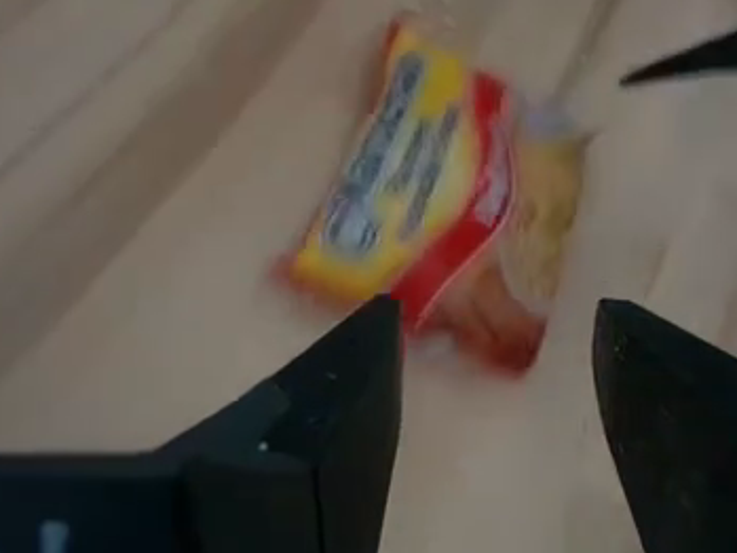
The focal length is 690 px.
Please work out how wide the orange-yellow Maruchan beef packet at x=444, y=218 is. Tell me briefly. Somewhere near 10.2 cm.
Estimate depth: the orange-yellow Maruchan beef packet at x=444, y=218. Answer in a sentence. Its depth is about 28.6 cm.
